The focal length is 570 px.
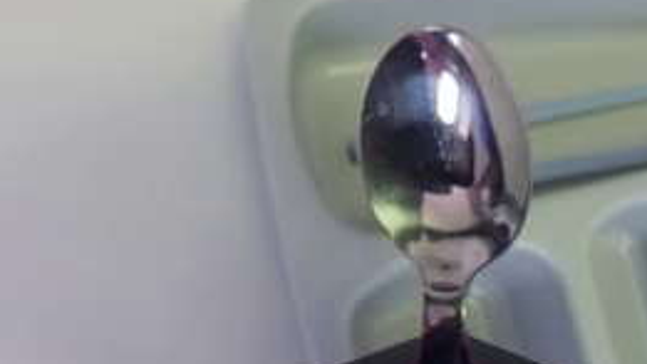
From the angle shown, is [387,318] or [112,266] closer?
[387,318]

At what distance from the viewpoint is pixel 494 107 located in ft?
0.290

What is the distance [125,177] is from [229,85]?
0.046m

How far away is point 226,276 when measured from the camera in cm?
17.1

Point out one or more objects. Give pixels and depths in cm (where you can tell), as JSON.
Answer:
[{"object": "drawer tray", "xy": [303, 110]}, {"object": "spoon", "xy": [444, 157], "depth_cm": 8.8}]

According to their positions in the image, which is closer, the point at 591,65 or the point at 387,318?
the point at 387,318

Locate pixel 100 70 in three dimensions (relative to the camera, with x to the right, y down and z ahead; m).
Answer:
(-0.081, -0.039, 0.188)

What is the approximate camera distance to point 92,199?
0.574 feet

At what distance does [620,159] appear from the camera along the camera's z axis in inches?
7.47

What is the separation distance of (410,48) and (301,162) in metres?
0.063

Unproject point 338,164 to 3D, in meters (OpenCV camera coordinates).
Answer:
(0.005, -0.006, 0.181)

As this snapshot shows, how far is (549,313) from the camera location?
0.141m

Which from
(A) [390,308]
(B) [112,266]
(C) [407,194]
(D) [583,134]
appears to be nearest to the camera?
(C) [407,194]

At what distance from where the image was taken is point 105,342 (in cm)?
16.2

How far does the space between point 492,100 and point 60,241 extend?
0.144 metres

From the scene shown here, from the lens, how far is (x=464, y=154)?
0.287ft

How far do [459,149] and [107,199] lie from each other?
0.128m

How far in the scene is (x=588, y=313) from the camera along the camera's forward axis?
0.436 ft
